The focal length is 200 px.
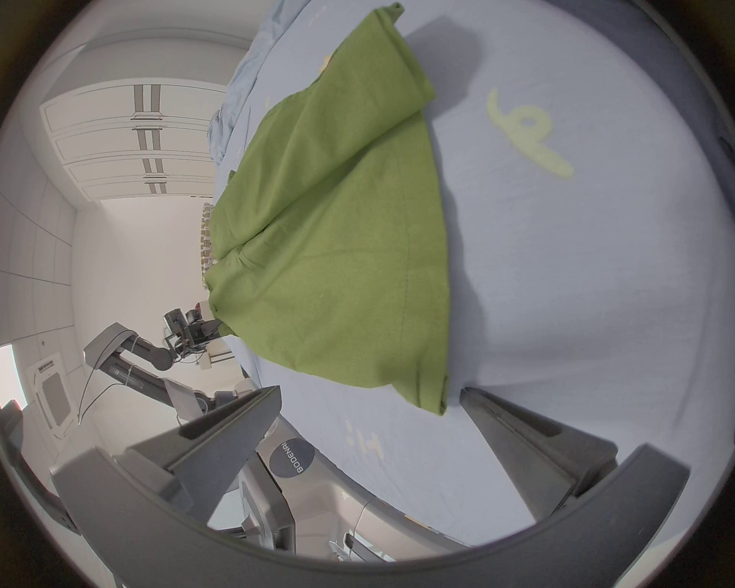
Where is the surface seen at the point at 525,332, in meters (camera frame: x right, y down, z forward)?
(0.062, 0.015, 0.064)

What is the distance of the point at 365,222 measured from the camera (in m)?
0.11

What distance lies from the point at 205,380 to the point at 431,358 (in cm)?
397.2

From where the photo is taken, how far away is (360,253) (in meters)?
0.12

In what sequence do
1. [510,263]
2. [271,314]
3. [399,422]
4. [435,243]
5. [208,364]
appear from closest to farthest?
1. [510,263]
2. [435,243]
3. [399,422]
4. [271,314]
5. [208,364]

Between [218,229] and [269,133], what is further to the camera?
[218,229]

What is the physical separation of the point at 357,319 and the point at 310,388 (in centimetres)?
13.1

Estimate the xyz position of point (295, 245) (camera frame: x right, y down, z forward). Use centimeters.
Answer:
(-6.1, -4.1, 16.1)

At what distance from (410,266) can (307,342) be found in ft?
0.36

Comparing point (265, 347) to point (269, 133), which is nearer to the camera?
point (269, 133)

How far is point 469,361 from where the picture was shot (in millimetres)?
82

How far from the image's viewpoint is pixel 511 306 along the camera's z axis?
0.07m

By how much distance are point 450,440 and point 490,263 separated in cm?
9.4

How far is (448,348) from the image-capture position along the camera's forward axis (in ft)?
0.29

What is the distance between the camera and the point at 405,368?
103 millimetres

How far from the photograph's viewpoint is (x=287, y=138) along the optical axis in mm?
129

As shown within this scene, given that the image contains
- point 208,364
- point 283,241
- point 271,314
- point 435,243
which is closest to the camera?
point 435,243

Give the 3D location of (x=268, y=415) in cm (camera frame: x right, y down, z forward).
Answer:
(-4.4, 5.4, 7.4)

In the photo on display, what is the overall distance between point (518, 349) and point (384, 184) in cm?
10.5

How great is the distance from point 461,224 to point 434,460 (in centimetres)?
13.4

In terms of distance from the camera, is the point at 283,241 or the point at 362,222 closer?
the point at 362,222

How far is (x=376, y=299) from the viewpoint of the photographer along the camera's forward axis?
115 mm

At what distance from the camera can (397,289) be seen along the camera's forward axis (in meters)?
0.11
